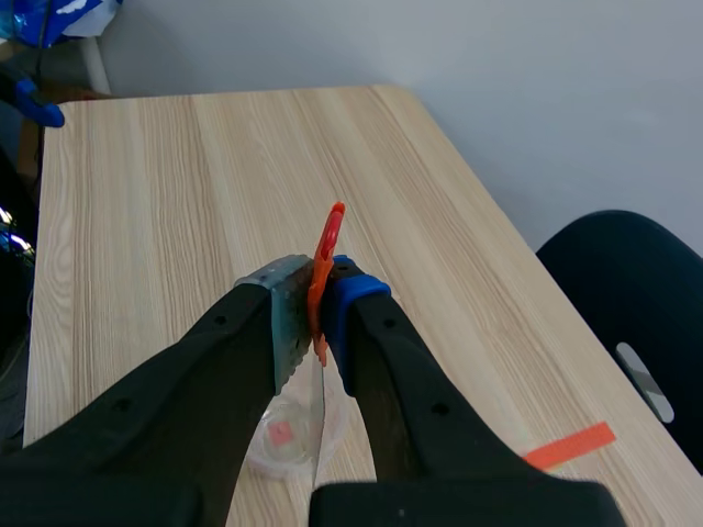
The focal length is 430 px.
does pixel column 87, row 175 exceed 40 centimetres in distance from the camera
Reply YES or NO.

YES

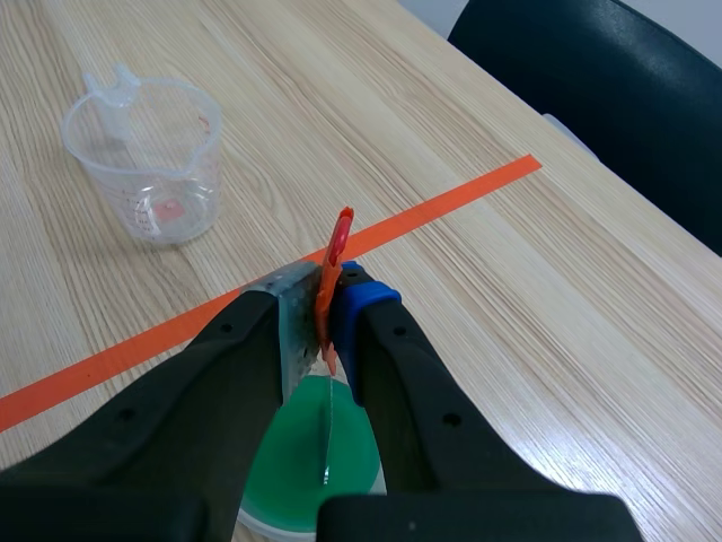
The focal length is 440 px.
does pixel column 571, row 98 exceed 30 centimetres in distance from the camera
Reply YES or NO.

YES

